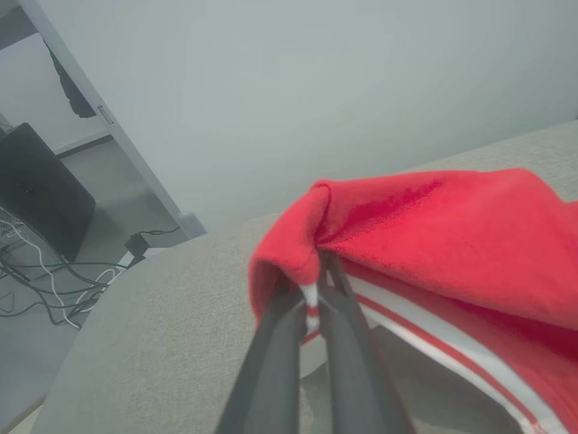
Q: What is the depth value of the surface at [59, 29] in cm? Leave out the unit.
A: 48.9
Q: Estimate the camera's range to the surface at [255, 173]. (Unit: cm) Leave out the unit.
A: 65.6
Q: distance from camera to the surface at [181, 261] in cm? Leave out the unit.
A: 38.0
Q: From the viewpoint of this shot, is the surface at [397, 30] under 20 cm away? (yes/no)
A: no
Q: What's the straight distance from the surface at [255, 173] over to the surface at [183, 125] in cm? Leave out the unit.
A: 16.6
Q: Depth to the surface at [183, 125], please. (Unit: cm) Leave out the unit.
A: 59.0
